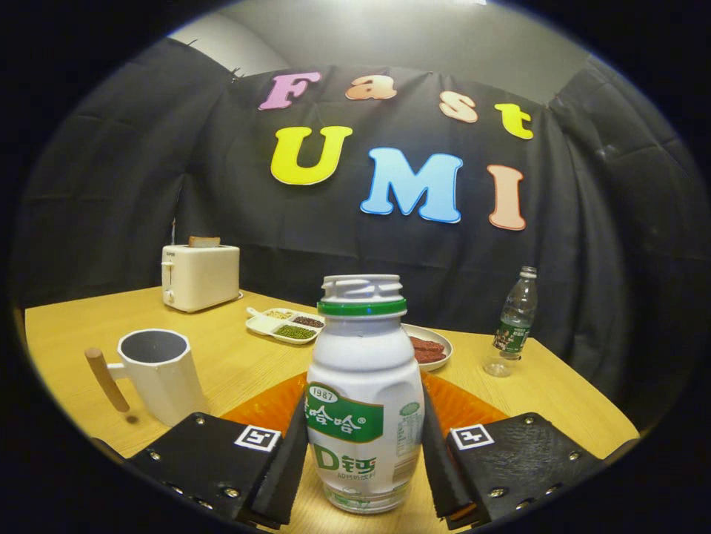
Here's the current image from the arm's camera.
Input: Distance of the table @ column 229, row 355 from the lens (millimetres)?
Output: 307 millimetres
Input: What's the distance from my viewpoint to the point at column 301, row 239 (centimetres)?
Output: 75.8 centimetres
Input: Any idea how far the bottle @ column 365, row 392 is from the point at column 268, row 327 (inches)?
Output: 14.9 inches
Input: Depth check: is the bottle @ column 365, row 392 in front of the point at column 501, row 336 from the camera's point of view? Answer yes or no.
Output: yes
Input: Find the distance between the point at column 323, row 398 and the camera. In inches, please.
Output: 3.3 inches
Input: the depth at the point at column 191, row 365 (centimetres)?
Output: 15.2 centimetres
